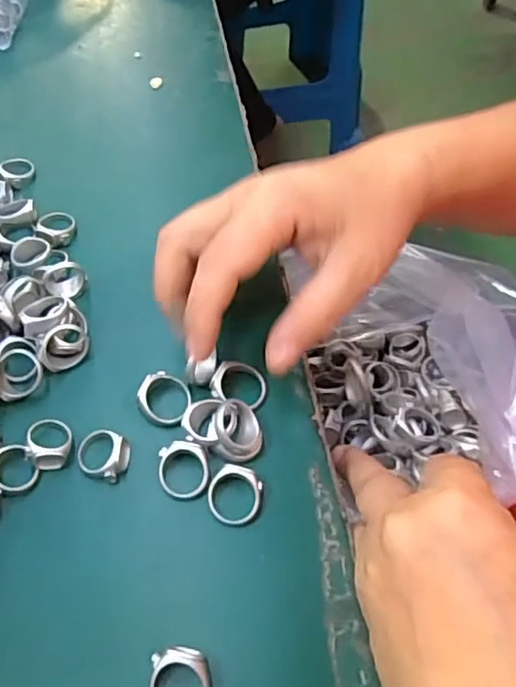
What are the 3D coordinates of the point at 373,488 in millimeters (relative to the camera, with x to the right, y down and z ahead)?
(44, 58, 260)

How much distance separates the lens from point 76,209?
34.5 centimetres

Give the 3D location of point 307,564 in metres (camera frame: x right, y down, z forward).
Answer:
(0.017, 0.087, 0.251)

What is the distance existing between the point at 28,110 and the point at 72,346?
0.699 ft

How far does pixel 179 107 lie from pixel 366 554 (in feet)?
1.02

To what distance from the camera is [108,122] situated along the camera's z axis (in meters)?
0.39

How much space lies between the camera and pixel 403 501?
0.773 ft

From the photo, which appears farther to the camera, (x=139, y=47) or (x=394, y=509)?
(x=139, y=47)

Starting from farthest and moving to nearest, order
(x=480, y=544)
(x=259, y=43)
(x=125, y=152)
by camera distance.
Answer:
1. (x=259, y=43)
2. (x=125, y=152)
3. (x=480, y=544)

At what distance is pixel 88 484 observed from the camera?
26.2cm

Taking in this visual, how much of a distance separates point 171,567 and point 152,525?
1.8 cm

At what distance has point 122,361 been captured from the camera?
11.76 inches

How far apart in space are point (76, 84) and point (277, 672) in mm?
385

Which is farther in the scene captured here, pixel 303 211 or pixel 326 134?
pixel 326 134

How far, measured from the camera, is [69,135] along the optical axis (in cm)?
37.9

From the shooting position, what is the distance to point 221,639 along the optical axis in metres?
0.24

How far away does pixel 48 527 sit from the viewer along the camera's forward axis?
25.2cm

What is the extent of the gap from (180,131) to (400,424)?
0.758 ft

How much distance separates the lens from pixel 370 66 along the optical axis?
161.9cm

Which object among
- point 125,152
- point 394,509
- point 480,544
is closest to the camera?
point 480,544

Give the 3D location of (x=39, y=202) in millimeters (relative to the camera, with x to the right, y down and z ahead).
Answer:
(-137, -88, 346)

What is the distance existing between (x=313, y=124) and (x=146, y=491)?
3.573ft

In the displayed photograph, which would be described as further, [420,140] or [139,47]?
[139,47]
